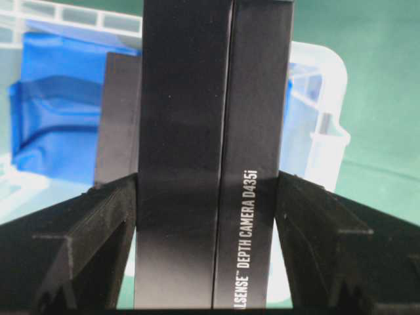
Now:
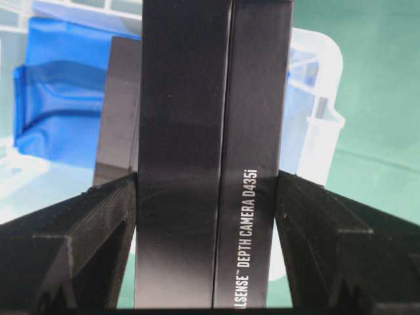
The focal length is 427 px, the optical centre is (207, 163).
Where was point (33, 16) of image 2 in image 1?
[27, 31]
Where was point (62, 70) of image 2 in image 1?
[58, 85]
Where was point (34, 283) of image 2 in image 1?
on the gripper
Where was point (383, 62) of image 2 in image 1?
[388, 70]
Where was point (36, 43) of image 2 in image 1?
[31, 59]
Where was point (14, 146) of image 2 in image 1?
[12, 163]
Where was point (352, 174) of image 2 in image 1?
[358, 185]
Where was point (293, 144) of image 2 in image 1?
[296, 159]
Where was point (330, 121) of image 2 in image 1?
[335, 136]
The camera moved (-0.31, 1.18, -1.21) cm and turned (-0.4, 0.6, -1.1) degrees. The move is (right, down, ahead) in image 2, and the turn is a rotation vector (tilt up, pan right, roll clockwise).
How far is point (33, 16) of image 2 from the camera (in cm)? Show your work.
In image 1: (27, 31)
Lens distortion: small
With the camera's turn undone = (27, 31) rotated by (0.4, -0.6, 1.1) degrees = (24, 24)
Parallax in x = 24 - 33 = -9 px, too small to triangulate
Depth by eye ~ 43.2 cm
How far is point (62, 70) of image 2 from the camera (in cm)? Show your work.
In image 1: (58, 85)
Lens distortion: small
With the camera's turn undone = (58, 85) rotated by (0.4, -0.6, 1.1) degrees = (54, 79)
Parallax in y = 79 - 70 = 9 px, too small to triangulate
Depth by eye ~ 44.9 cm
